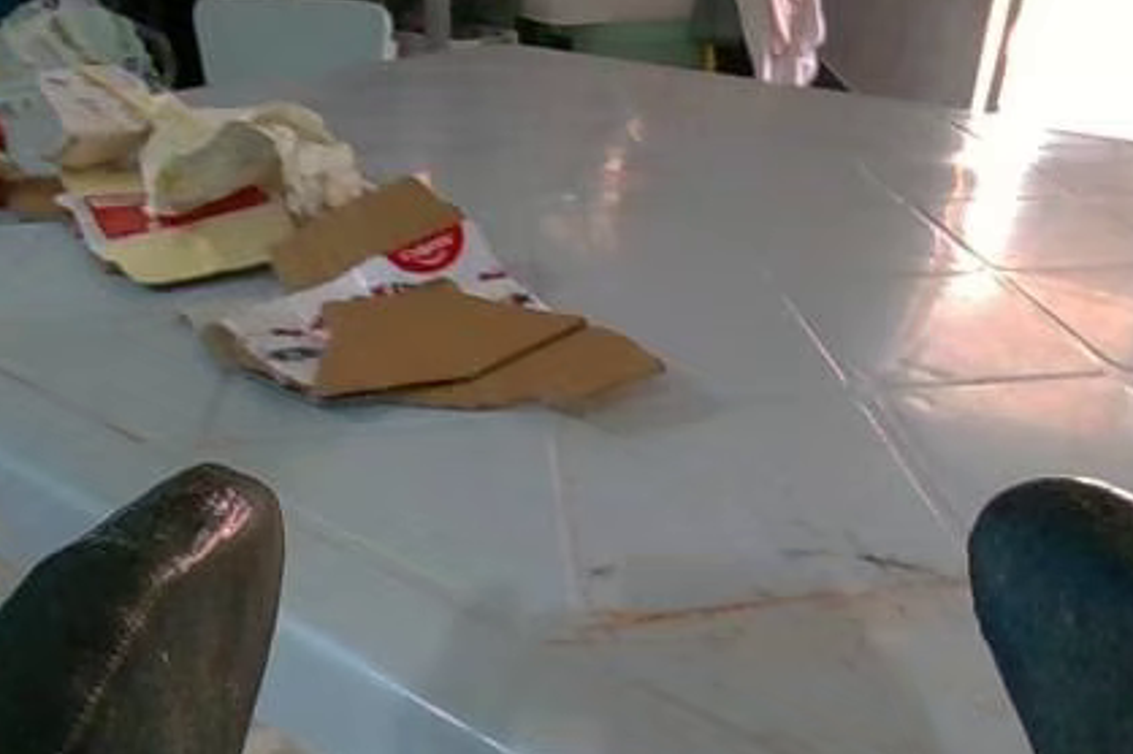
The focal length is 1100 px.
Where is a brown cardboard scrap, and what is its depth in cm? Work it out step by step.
Location: (435, 332)
Edges: (329, 348), (571, 316)
Size in pixels = √((571 - 329)² + (348 - 316)²) = 244 px
Physical size ≈ 8.2 cm
Depth = focal length × physical size / size in pixels = 1100 × 8.2 / 244 = 37.0 cm
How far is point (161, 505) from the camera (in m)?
0.089
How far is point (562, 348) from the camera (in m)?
0.364
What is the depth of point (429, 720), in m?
0.230
